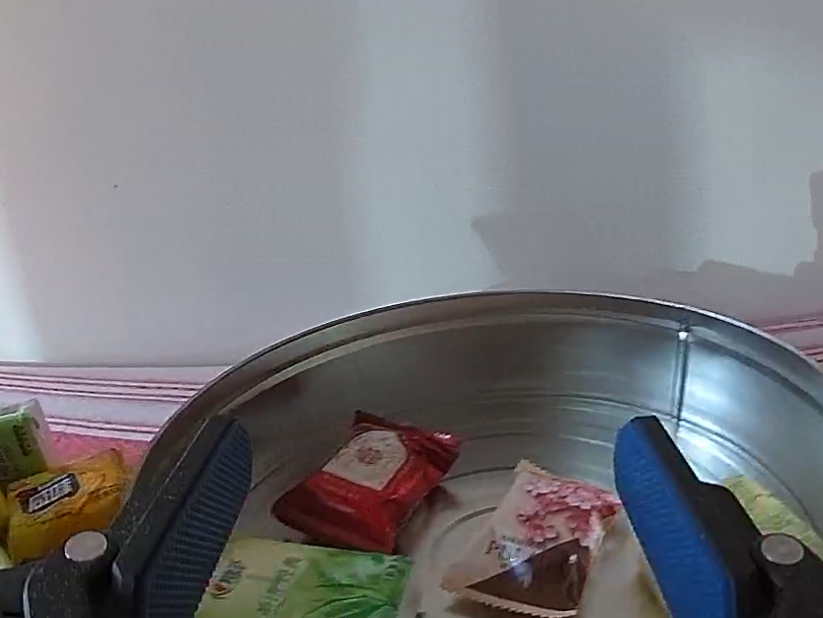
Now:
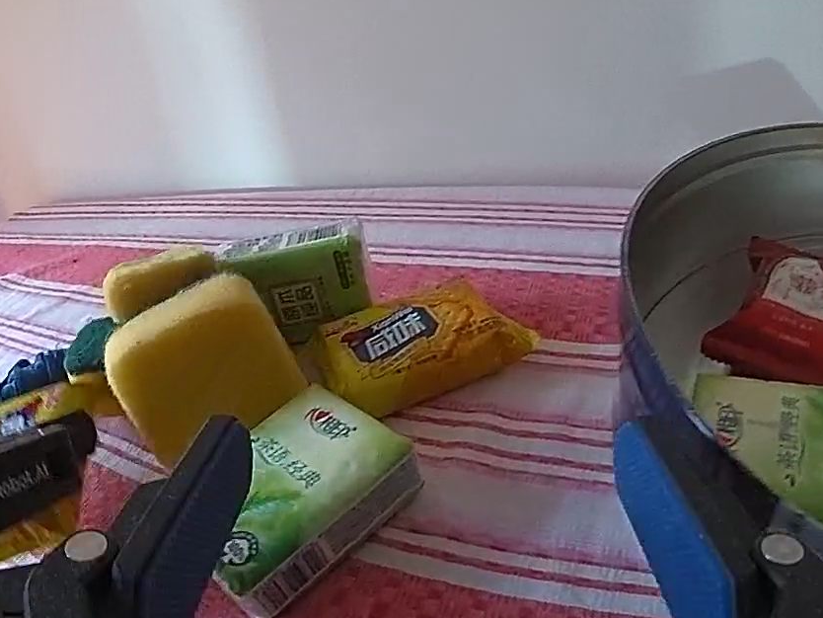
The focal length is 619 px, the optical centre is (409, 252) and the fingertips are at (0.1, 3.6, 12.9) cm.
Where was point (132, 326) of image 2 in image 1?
out of view
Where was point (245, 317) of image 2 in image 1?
out of view
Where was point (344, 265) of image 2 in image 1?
[22, 436]
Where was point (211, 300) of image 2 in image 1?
out of view
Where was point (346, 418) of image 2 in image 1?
out of view
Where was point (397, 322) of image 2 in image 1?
[54, 484]
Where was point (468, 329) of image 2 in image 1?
[98, 492]
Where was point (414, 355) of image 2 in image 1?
[57, 511]
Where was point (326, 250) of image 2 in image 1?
[8, 424]
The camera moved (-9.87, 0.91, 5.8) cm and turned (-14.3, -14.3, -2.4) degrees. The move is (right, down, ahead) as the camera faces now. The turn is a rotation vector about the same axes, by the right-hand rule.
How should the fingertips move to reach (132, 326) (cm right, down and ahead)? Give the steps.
In image 1: out of view, so can't triangulate
Depth by eye: about 19.1 cm
Right of the camera: about -9.3 cm
Down from the camera: about 2.5 cm
From the fingertips = (right, down, depth) - fingertips = (-9.3, 2.5, 19.1) - (0.1, 3.6, 12.9) = (-9.4, -1.1, 6.2) cm
Between the fingers? no
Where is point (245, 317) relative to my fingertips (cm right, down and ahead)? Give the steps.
In image 1: out of view, so can't triangulate
Depth by eye: about 19.6 cm
Right of the camera: about -5.4 cm
Down from the camera: about 2.1 cm
From the fingertips = (right, down, depth) - fingertips = (-5.4, 2.1, 19.6) - (0.1, 3.6, 12.9) = (-5.5, -1.5, 6.7) cm
Between the fingers? no
